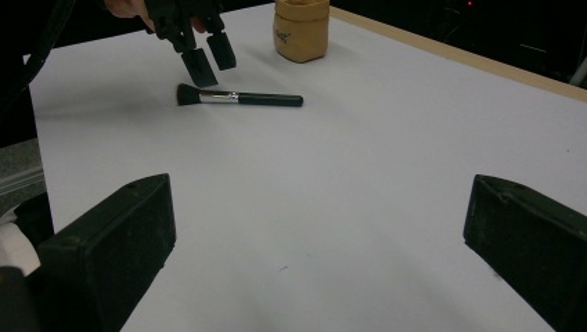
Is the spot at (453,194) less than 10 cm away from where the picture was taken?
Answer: No
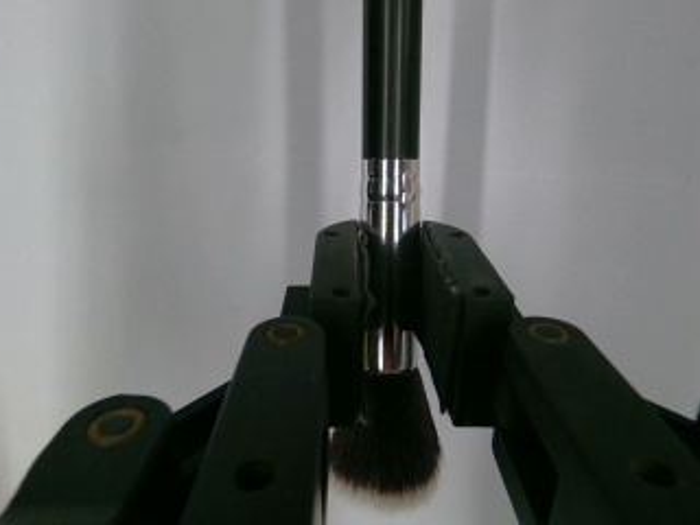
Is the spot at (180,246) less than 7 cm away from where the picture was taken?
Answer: No
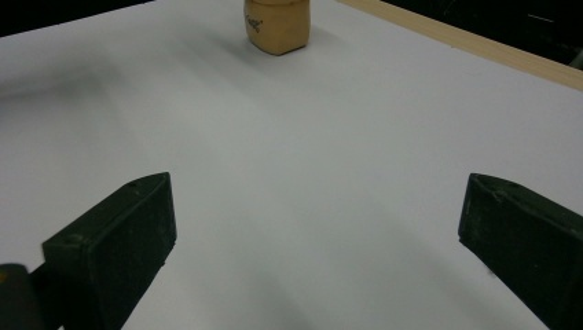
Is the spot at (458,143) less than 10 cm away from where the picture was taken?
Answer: No
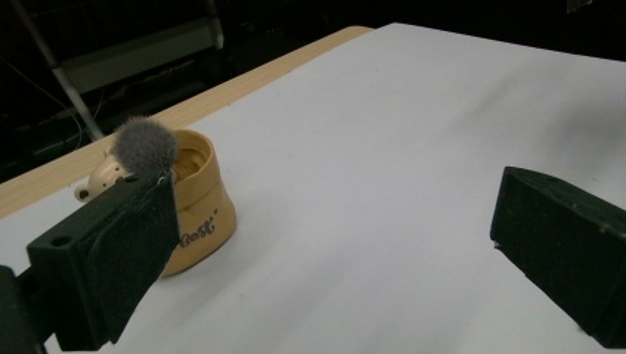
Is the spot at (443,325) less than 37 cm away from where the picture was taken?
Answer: Yes
